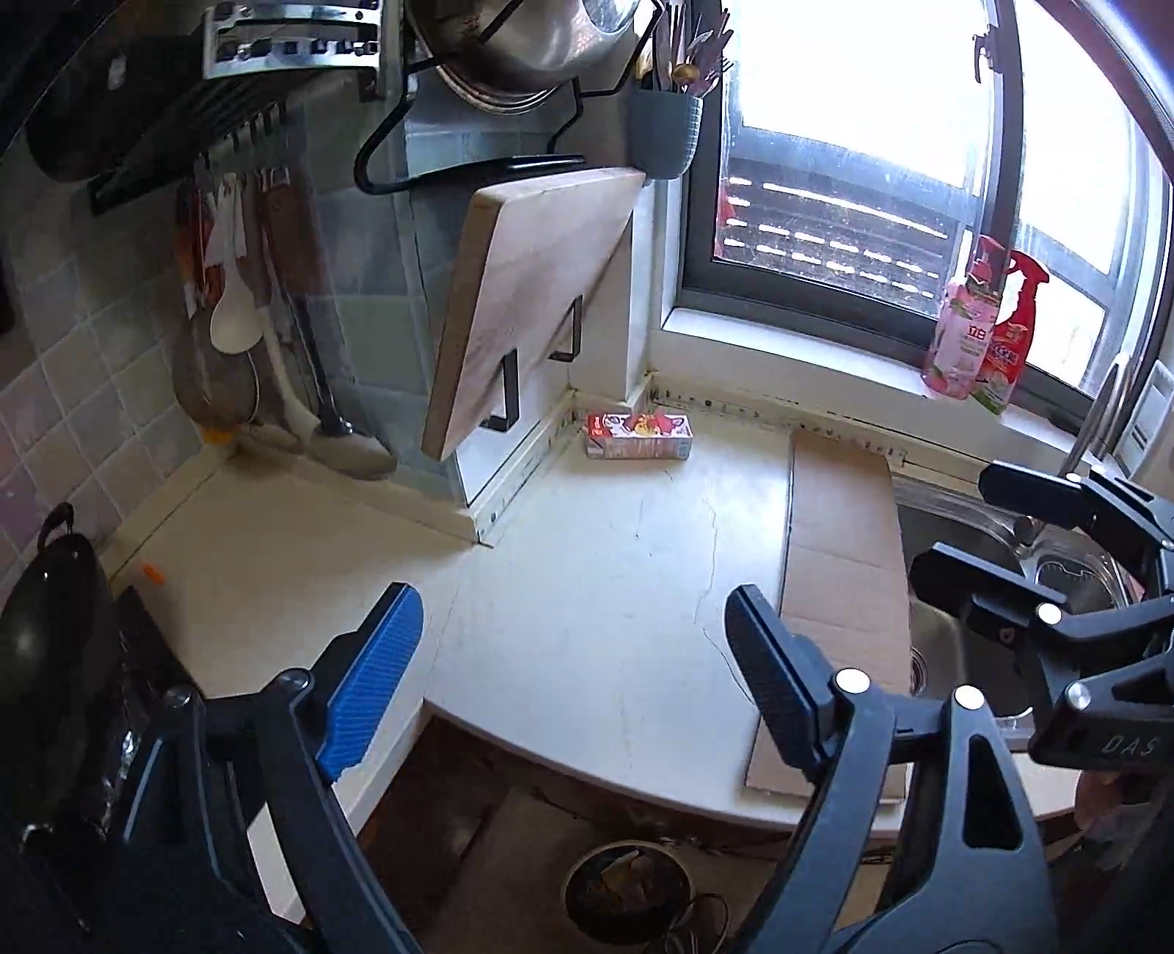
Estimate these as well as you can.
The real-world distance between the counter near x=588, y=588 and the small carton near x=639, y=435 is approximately 24.0 centimeters.
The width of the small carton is 6.9 centimeters.
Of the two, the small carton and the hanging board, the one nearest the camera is the hanging board.
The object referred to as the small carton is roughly 15.3 centimeters long.
